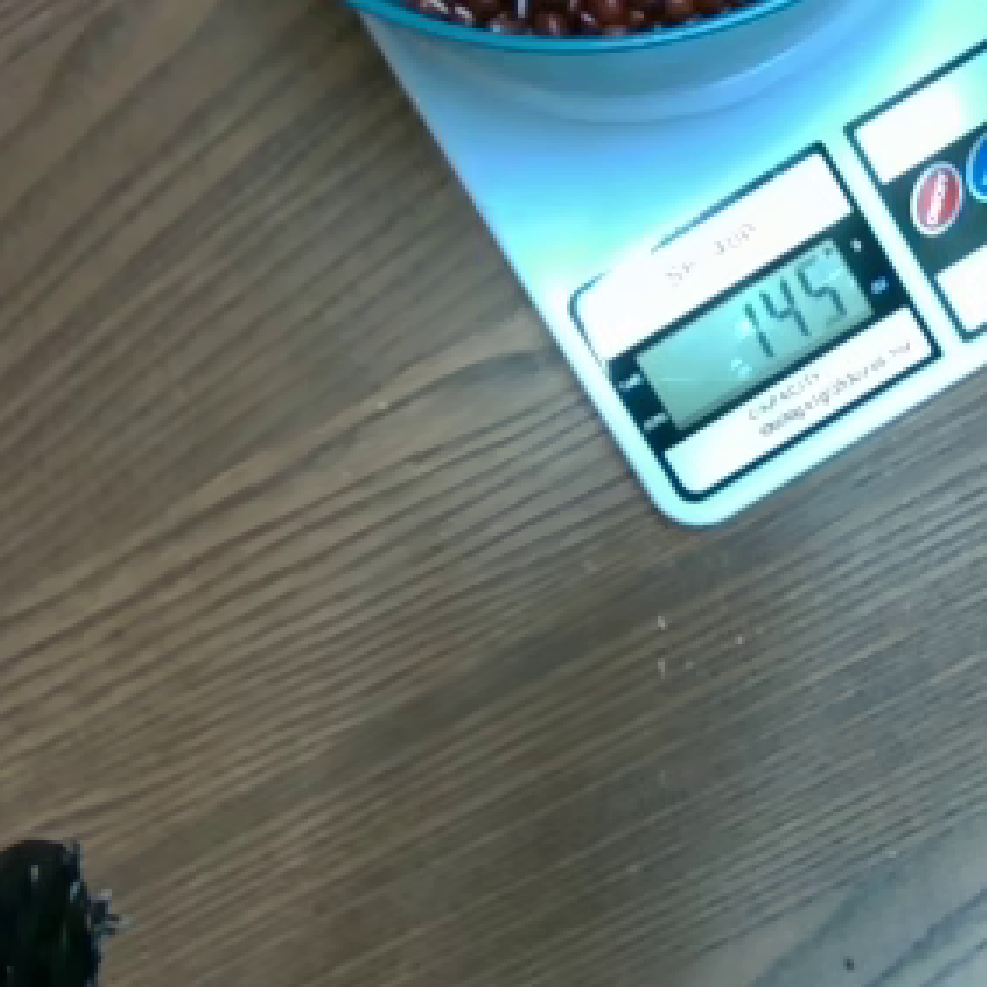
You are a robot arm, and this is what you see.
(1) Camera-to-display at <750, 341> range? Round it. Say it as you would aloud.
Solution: twenty-six centimetres
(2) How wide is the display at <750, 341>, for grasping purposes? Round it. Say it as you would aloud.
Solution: two centimetres
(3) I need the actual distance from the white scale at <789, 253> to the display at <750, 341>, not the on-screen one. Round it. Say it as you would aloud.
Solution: two centimetres
